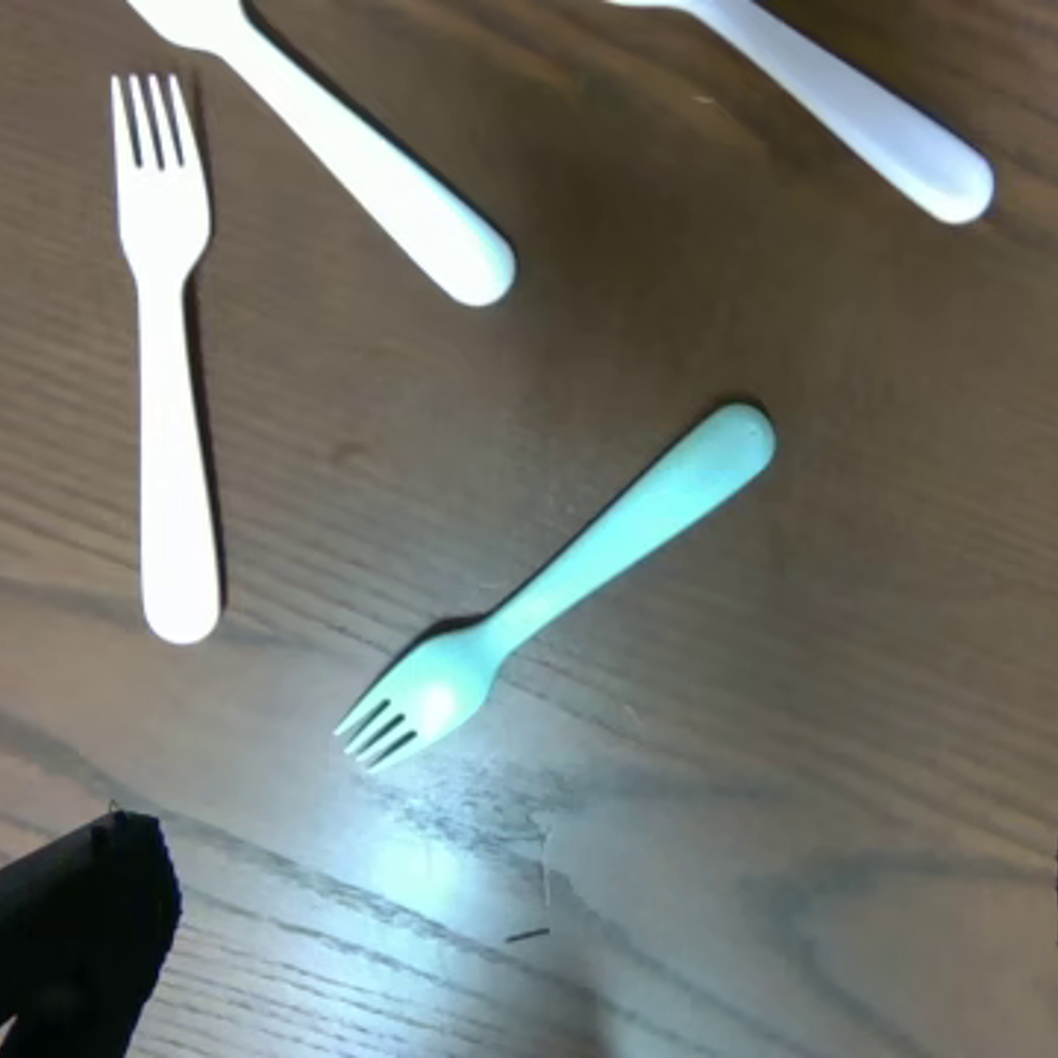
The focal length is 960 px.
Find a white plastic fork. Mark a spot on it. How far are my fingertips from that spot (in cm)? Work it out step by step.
Where the fingertips would meet: at (593, 869), depth: about 9.5 cm
White plastic fork: at (424, 700), depth: about 27.8 cm
Forward = object depth - fingertip depth = 27.8 - 9.5 = 18.3 cm
Right of the fingertips: about -5.1 cm
Down from the fingertips: about 1.6 cm
Total distance = sqrt(forward^2 + right^2 + down^2) = sqrt(18.3^2 + (-5.1)^2 + 1.6^2) = 19.1 cm
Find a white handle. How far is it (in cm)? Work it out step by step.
Pixel: (718, 456)
Opposite edges: (494, 644), (765, 418)
Size in the image = sqrt((765 - 494)^2 + (644 - 418)^2) = 353 px
Physical size: about 10.5 cm
Depth = focal length * physical size / size in the image = 960 * 10.5 / 353 = 28.6 cm
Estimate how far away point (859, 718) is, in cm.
29.5
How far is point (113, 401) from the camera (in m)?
0.282
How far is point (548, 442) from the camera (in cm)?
28.7
